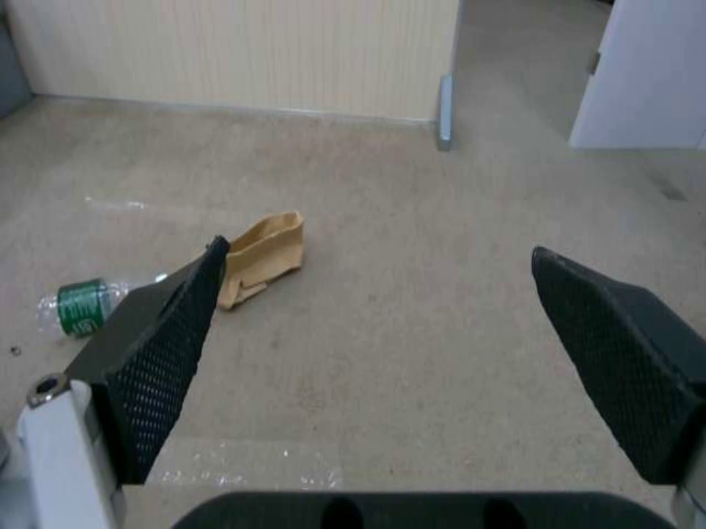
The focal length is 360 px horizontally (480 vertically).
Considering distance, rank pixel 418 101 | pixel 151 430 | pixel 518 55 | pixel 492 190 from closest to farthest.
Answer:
pixel 151 430 < pixel 492 190 < pixel 418 101 < pixel 518 55

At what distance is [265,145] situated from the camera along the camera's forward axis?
957 millimetres

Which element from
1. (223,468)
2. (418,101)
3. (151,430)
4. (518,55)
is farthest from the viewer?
(518,55)

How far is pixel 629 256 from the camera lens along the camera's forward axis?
0.73 meters

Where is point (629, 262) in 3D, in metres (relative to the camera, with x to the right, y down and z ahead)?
(0.547, -0.007, 0.714)

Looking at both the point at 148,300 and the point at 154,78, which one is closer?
the point at 148,300

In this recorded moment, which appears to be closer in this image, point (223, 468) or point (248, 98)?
point (223, 468)

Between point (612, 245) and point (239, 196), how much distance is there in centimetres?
79.9

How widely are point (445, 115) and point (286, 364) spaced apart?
708 mm

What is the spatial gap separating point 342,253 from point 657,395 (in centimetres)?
62.7

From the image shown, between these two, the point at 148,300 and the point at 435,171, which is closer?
the point at 148,300

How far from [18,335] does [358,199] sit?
2.021ft

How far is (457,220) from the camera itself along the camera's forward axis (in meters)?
0.78

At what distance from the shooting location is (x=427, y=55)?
100.2 centimetres

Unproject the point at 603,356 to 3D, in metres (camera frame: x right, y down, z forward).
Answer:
(0.061, 0.017, 0.088)

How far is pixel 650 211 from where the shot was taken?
83.9cm

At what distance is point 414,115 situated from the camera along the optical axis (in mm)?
1081

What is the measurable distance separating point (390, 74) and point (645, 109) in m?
0.71

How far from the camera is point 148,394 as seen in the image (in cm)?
8.0

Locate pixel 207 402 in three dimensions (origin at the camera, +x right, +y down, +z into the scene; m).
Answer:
(-0.200, 0.138, 0.486)

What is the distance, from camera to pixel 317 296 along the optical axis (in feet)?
2.03

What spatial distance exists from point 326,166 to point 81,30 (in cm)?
74.5

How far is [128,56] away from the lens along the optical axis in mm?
1011
